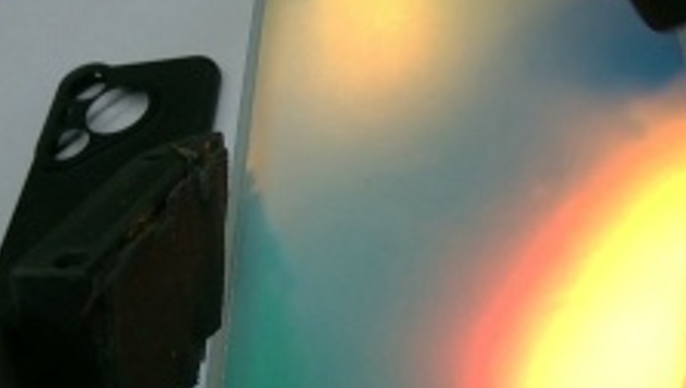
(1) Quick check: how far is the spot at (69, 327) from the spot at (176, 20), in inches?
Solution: Approx. 12.4 inches.
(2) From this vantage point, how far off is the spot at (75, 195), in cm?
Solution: Approx. 28.8 centimeters.
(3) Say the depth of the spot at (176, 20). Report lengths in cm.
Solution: Approx. 36.0 centimeters.
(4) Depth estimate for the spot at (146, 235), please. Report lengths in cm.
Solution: Approx. 7.7 centimeters.
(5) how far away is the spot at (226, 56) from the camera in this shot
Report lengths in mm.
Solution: Approx. 336 millimeters.
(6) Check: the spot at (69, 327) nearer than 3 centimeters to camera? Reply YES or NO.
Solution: NO.
